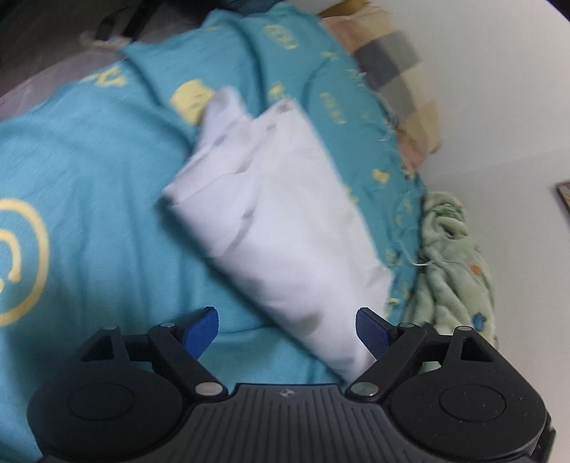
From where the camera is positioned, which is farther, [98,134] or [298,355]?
[298,355]

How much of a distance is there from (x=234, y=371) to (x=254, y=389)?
5.27 inches

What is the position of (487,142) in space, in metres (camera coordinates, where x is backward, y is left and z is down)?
(-1.060, -1.078, -0.574)

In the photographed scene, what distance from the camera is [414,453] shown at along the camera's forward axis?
1.46 inches

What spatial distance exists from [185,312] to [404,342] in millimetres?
135

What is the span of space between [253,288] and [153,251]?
74 mm

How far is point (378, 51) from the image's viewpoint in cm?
73.0

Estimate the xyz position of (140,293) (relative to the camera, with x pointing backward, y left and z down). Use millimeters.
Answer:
(-143, 89, 27)

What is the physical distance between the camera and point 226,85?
9.75 inches

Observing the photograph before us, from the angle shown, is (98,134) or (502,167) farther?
(502,167)

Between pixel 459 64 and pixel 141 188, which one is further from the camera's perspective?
pixel 459 64

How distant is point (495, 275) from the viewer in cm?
85.5

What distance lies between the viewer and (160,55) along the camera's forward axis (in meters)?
0.20

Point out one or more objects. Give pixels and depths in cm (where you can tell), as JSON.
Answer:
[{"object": "white garment", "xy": [285, 221]}, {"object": "bed", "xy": [89, 214], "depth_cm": 12.8}]

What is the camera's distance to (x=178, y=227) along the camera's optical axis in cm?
17.2

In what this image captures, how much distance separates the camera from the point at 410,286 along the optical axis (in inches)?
25.29

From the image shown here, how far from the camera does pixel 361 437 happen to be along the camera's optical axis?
0.04 m

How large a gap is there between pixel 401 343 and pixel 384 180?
0.59 metres
